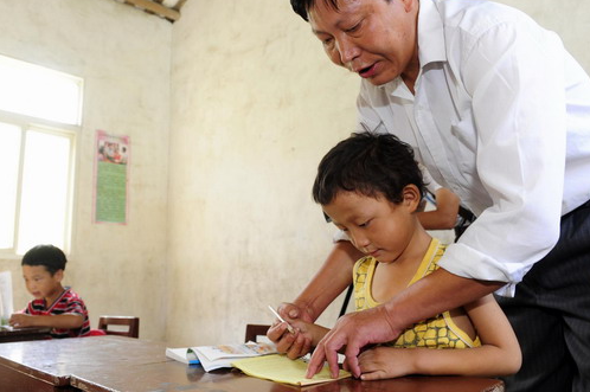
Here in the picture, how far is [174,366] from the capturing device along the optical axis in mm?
1125

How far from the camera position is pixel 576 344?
46.1 inches

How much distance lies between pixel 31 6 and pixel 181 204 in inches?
94.2

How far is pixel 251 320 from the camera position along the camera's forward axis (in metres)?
4.33

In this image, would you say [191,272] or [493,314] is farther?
[191,272]

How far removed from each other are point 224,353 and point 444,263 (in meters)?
0.54

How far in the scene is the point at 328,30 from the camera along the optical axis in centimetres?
111

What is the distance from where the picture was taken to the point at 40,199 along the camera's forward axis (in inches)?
180

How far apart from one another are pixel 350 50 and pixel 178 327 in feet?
14.8

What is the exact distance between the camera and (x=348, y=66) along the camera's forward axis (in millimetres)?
1162

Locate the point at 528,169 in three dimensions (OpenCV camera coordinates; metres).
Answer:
(0.41, -0.05, 0.90)

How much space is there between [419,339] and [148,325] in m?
4.52

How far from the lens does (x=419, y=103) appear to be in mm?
1244

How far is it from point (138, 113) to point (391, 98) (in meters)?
4.42

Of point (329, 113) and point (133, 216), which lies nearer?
point (329, 113)

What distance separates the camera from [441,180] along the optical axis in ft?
4.52

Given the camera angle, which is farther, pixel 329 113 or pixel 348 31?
pixel 329 113

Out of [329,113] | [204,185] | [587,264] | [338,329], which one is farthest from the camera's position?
[204,185]

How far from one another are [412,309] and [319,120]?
3.18 meters

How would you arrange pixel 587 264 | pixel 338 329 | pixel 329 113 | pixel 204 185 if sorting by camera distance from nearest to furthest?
1. pixel 338 329
2. pixel 587 264
3. pixel 329 113
4. pixel 204 185

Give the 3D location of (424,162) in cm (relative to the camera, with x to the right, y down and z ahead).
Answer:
(35, -9, 136)

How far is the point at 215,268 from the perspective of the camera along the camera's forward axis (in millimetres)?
4770

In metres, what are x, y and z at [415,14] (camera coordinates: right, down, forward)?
(0.28, -0.42, 1.15)
